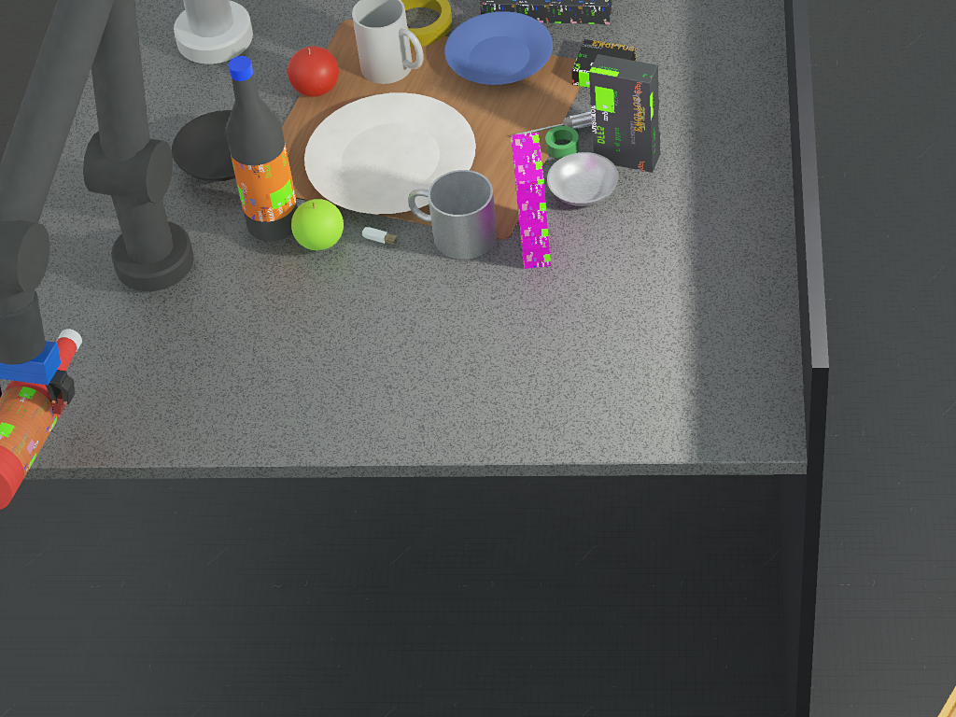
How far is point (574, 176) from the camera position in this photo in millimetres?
3250

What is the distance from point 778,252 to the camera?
10.275 ft

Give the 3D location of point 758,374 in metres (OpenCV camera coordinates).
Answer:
(0.367, 0.021, 2.994)

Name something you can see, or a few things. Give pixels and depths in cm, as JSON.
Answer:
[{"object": "bowl", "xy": [583, 178], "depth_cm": 324.8}, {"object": "bottle", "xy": [259, 159], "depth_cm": 310.0}]

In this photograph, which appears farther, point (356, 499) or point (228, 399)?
point (356, 499)

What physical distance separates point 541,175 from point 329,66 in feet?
1.608

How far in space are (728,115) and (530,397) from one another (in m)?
0.588

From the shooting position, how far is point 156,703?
373.9 cm

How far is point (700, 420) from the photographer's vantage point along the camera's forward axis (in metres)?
2.953

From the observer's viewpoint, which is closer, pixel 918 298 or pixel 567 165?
pixel 567 165

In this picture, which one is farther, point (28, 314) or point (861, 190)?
point (861, 190)

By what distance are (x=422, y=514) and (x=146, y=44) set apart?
0.959 meters

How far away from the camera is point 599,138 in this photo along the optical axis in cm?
323.4

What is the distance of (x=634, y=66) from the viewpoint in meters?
3.142

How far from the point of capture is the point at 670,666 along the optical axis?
12.161ft

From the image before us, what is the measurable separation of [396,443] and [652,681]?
0.916 meters

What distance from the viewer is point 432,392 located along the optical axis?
118.87 inches

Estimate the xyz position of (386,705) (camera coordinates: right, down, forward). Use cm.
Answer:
(-14.7, 56.0, 370.2)
